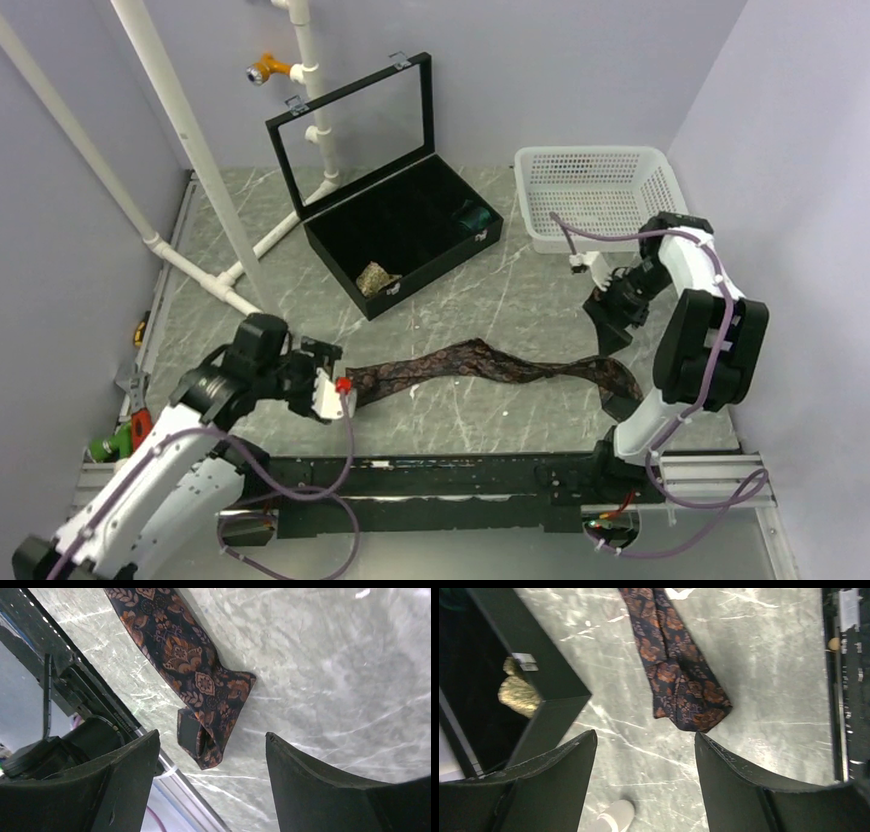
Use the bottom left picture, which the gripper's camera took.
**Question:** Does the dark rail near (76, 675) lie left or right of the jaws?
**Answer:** Left

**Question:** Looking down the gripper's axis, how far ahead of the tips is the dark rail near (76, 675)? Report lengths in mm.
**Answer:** 141 mm

